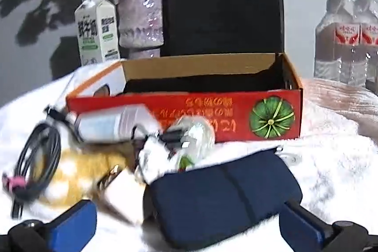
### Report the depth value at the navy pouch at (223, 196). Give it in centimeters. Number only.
26.0

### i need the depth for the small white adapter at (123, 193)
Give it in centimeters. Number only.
26.1

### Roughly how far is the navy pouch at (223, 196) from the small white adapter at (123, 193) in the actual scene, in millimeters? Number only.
80

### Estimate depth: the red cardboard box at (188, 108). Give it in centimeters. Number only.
41.2

